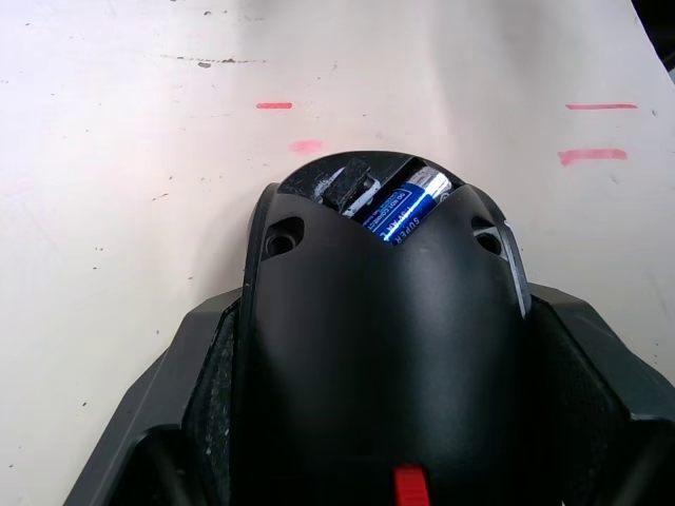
[request] How far apart, point to point, are the battery located at 407,209 and the surface at 211,75, in centimeters? Digits only.
[reply] 8.7
[request] What's the distance to the battery located at 407,209 from the camera position, in centimeters? Digits only.
[reply] 9.0
[request] Range to the surface at 128,305, in centimeters? Digits only.
[reply] 10.0
[request] Give the depth of the surface at 211,75 relative to the camera. (Unit: centimeters) Digits only.
[reply] 13.5
